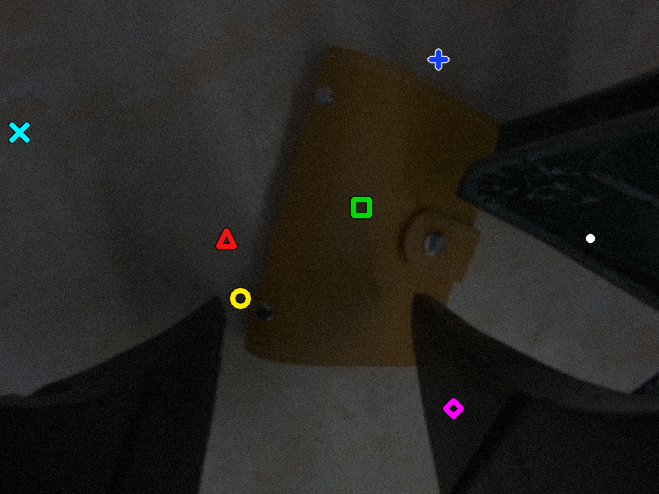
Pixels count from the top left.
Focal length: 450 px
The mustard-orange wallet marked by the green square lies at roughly 15 centimeters from the camera.
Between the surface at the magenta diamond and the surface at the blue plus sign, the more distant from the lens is the surface at the blue plus sign.
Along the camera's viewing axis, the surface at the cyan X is 11 centimeters out.
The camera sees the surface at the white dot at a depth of 13 centimeters.
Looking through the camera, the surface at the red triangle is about 15 centimeters away.
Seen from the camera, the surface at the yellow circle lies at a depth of 16 centimeters.
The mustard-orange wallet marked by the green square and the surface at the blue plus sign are 7 centimeters apart.
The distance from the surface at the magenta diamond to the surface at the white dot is 7 centimeters.
